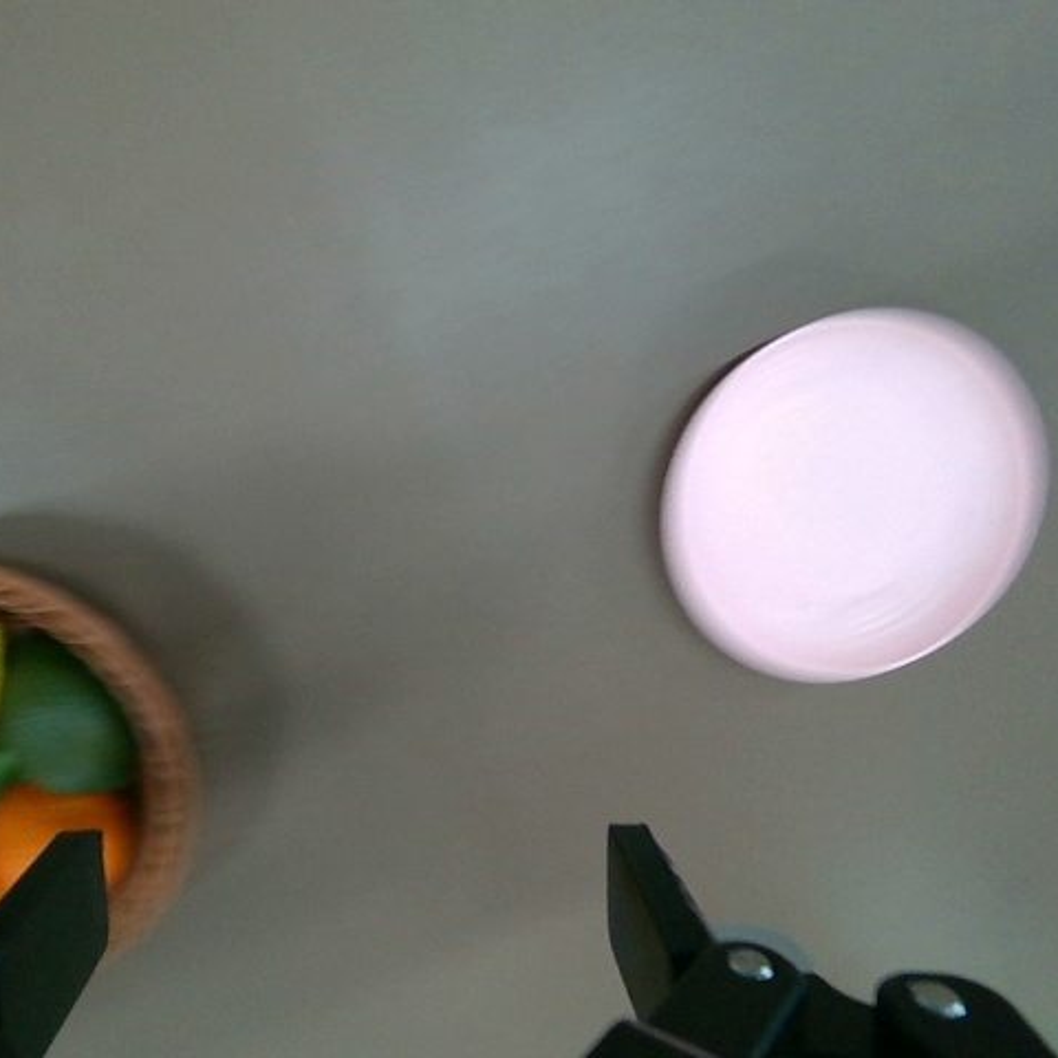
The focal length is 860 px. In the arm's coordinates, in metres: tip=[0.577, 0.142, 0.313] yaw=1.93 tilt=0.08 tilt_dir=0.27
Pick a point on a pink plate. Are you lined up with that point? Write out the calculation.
Pink plate: pixel (856, 490)
Where the gripper would land: (391, 531)
Gap right in the image ~ 0.255 m
Gap up in the image ~ 0.021 m
Image right, in the arm's axes = (cos(yaw), sin(yaw)) = (cos(1.93), sin(1.93)) = (-0.352, 0.936)
Image up, in the arm's axes = (-sin(yaw), cos(yaw)) = (-0.936, -0.352)
Move = gap right * image right + gap up * image up = 0.255 * (-0.352, 0.936) + 0.021 * (-0.936, -0.352) = (-0.109, 0.231) m
Goal = tip + move = (0.577, 0.142) + (-0.109, 0.231) = (0.468, 0.373) m
Length of the move = sqrt((-0.109)**2 + 0.231**2) = 0.255 m
Lined up (within 0.02 m)? 0.255 >= 0.02, so no
